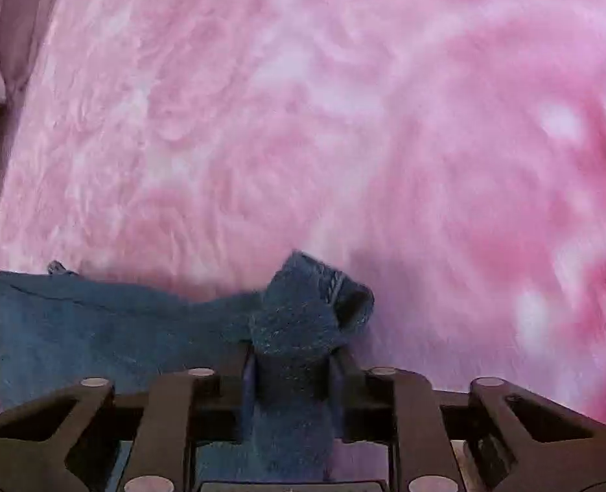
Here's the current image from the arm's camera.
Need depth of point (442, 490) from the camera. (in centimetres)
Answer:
6.0 centimetres
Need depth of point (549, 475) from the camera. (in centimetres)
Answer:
5.9 centimetres
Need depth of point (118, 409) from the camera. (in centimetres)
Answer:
8.5 centimetres
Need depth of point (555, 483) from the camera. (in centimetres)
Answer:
5.7 centimetres
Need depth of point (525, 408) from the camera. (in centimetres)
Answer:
8.3 centimetres
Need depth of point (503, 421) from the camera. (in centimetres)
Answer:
7.6 centimetres
